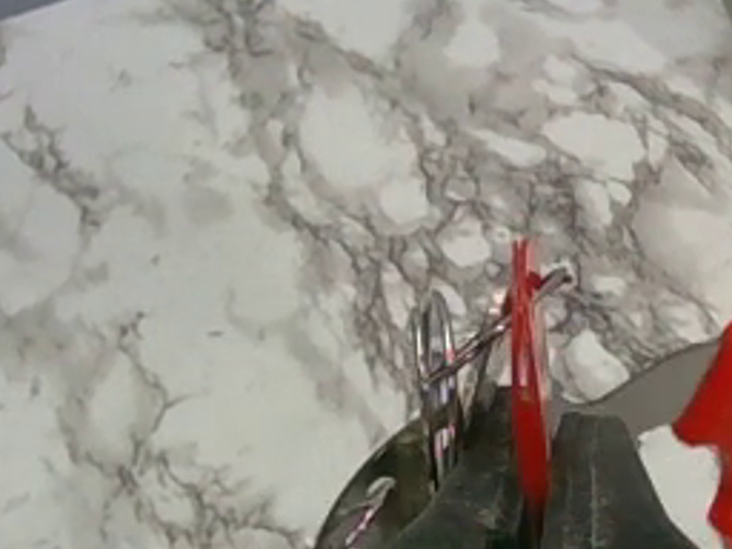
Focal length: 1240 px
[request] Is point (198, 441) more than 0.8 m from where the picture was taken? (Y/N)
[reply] N
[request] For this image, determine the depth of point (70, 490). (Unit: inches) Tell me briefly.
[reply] The estimated depth of point (70, 490) from the camera is 19.9 in.
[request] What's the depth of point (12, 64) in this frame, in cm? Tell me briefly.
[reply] Along the camera's viewing axis, point (12, 64) is 69.7 cm out.
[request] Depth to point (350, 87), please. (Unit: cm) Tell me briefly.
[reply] In this image, the depth of point (350, 87) is roughly 66.2 cm.
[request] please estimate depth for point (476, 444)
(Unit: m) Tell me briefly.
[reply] The range from the camera to point (476, 444) is 0.132 m.
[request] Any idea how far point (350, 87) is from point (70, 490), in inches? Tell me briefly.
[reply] Straight-line distance, point (350, 87) to point (70, 490): 10.3 in.
